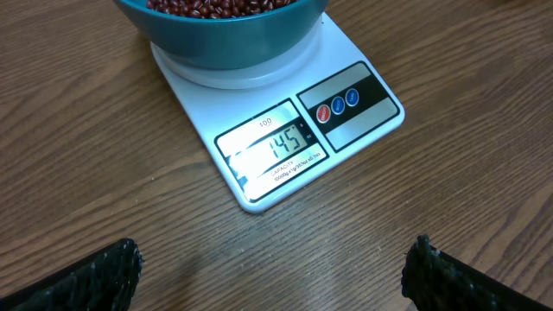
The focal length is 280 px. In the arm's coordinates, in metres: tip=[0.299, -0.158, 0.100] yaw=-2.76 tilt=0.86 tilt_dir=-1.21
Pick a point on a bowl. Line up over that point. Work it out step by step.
Bowl: at (225, 43)
Spot straight below the gripper: (271, 266)
Offset right in the image ≈ -0.029 m
Offset up in the image ≈ 0.115 m
Image right, in the arm's axes = (cos(yaw), sin(yaw)) = (cos(-2.76), sin(-2.76)) = (-0.928, -0.372)
Image up, in the arm's axes = (-sin(yaw), cos(yaw)) = (0.372, -0.928)
Move = offset right * image right + offset up * image up = -0.029 * (-0.928, -0.372) + 0.115 * (0.372, -0.928) = (0.070, -0.096) m
New position = tip + move = (0.299, -0.158) + (0.070, -0.096) = (0.369, -0.254) m
Distance to move = sqrt(0.070^2 + (-0.096)^2) = 0.119 m
Lined up to begin with (within 0.02 m)? 0.119 >= 0.02, so no
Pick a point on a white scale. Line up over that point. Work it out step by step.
White scale: at (289, 113)
Spot straight below the gripper: (271, 266)
Offset right in the image ≈ 0.011 m
Offset up in the image ≈ 0.109 m
Image right, in the arm's axes = (cos(yaw), sin(yaw)) = (cos(-2.76), sin(-2.76)) = (-0.928, -0.372)
Image up, in the arm's axes = (-sin(yaw), cos(yaw)) = (0.372, -0.928)
Move = offset right * image right + offset up * image up = 0.011 * (-0.928, -0.372) + 0.109 * (0.372, -0.928) = (0.030, -0.105) m
New position = tip + move = (0.299, -0.158) + (0.030, -0.105) = (0.329, -0.263) m
Distance to move = sqrt(0.030^2 + (-0.105)^2) = 0.109 m
Lined up to begin with (within 0.02 m)? 0.109 >= 0.02, so no
